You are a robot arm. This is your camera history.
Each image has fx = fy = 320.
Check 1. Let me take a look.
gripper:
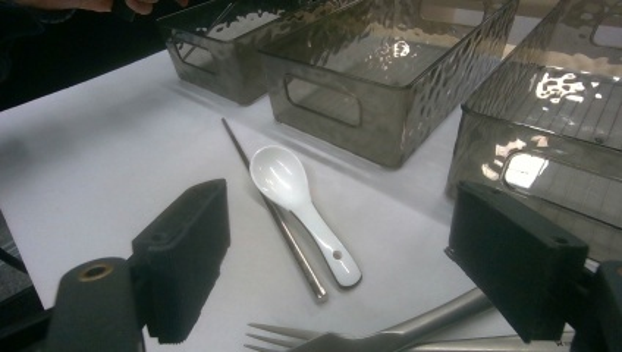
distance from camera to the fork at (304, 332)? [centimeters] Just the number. 18.0
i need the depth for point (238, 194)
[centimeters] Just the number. 26.7
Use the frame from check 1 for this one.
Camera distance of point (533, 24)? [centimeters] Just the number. 37.7
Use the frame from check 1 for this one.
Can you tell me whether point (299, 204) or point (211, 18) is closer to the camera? point (299, 204)
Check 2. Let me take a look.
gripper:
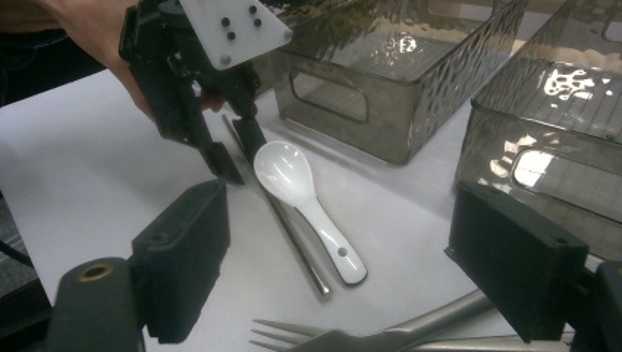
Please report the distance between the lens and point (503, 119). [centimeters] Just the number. 17.8
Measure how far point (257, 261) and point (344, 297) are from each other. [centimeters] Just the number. 6.2
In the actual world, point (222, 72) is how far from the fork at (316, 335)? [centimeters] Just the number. 18.8
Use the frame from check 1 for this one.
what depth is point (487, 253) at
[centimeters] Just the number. 8.2
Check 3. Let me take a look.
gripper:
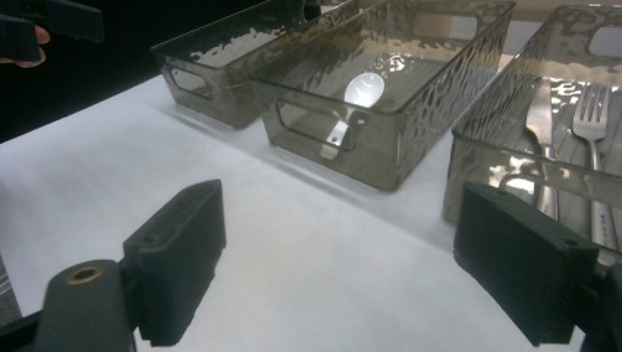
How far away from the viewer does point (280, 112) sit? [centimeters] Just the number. 29.3
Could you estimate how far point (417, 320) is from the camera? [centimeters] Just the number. 18.4
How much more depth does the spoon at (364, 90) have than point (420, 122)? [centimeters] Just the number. 10.7
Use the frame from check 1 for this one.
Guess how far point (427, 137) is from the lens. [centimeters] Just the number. 28.9
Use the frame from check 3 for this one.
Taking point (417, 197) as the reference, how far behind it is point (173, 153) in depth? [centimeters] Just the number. 10.0
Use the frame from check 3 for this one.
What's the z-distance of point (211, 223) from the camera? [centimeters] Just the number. 8.2
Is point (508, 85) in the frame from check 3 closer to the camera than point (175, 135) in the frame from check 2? No
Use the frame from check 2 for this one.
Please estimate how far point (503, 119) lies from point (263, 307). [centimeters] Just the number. 17.6
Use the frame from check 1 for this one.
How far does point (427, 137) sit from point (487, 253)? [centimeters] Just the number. 22.2
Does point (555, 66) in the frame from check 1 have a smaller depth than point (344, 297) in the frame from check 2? No
